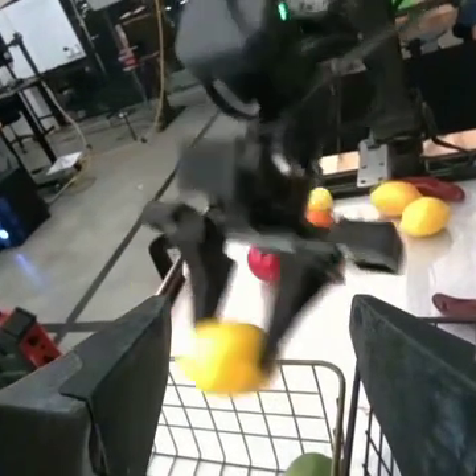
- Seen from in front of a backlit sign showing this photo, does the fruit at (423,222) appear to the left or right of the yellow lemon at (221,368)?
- Right.
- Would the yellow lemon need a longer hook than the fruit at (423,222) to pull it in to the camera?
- No.
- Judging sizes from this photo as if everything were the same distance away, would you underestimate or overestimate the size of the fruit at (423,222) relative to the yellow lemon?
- Underestimate.
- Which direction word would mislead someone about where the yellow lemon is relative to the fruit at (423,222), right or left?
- Right.
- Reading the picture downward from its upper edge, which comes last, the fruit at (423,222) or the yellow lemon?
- The yellow lemon.
